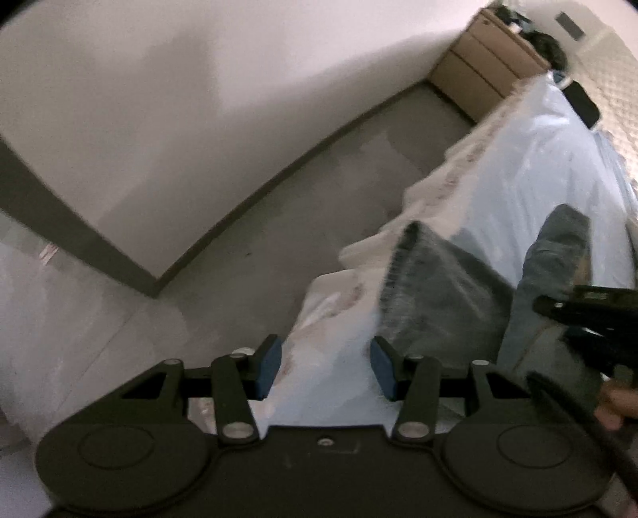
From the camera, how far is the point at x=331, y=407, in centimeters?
approximately 32.9 centimeters
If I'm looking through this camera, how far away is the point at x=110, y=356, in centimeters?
approximately 72.1 centimeters
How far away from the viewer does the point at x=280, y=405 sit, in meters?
approximately 0.336 meters
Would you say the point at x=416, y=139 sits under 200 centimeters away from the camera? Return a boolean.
true
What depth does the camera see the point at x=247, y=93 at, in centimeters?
approximately 47.1 centimeters
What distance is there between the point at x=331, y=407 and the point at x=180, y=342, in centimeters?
approximately 65.0 centimeters
